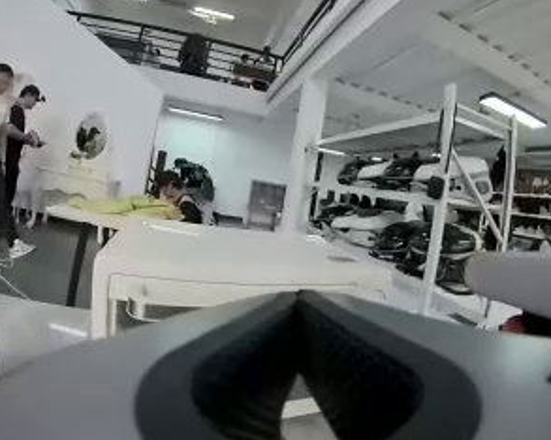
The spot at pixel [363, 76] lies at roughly 317.9 cm from the camera.
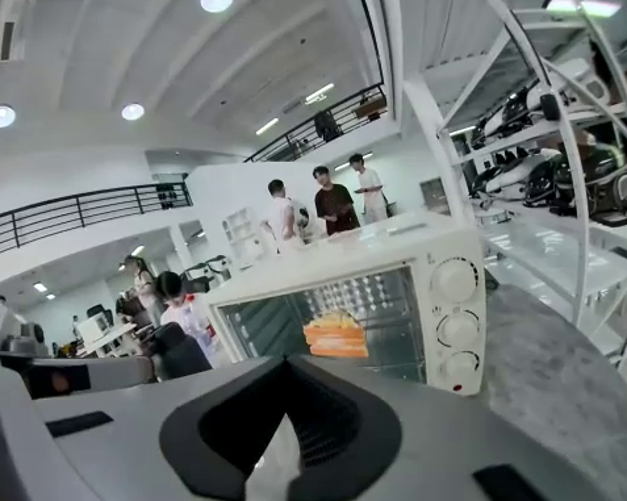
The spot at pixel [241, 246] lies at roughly 405.0 cm from the camera.
